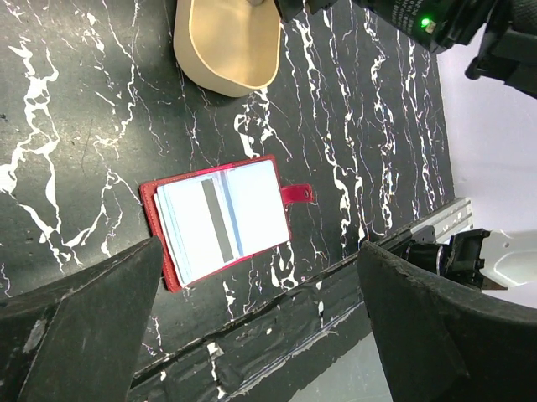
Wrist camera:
fingertip approach offset of the tan oval tray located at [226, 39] (metres) = 0.28
the tan oval tray lateral offset from jaws (metres; positive means right) = -0.04
